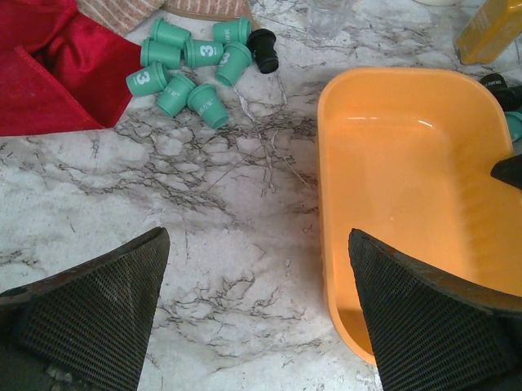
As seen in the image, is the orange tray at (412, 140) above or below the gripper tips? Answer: Above.
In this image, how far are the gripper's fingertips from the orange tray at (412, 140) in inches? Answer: Around 10.8 inches.
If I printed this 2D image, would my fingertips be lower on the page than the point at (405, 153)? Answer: Yes.
